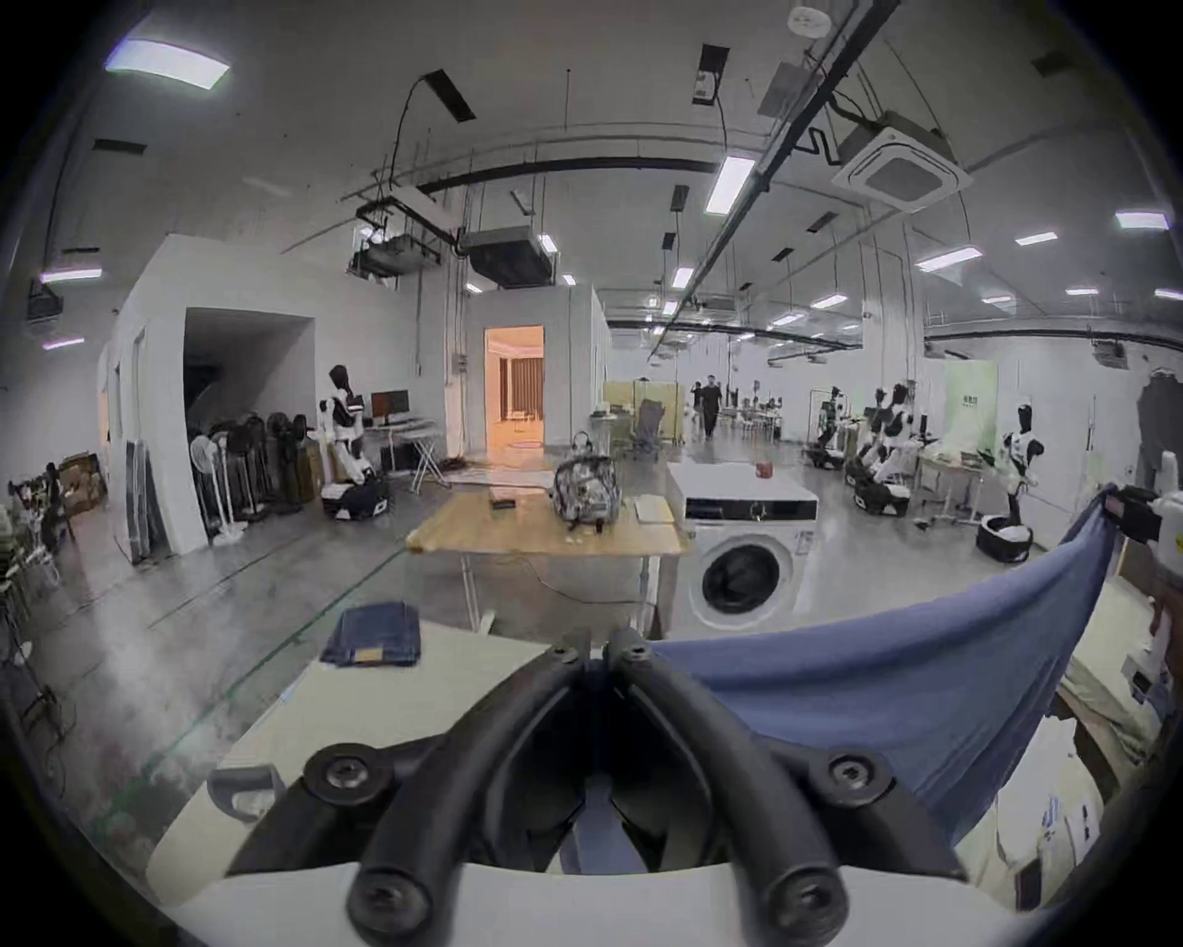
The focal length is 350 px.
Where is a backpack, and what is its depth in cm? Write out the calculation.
Pixel: (585, 492)
Edge pixels: (559, 464), (616, 518)
Apparent size = √((616 − 559)² + (518 − 464)²) = 79 px
Actual size ≈ 29.7 cm
Depth = focal length × actual size / apparent size = 350 × 29.7 / 79 = 131.6 cm
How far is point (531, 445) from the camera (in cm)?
689.3
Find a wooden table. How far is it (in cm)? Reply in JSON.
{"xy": [544, 537], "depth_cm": 121.1}
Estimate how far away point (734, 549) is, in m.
1.334
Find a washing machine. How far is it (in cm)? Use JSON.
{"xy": [745, 566], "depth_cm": 137.1}
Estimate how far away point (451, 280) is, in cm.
522.9
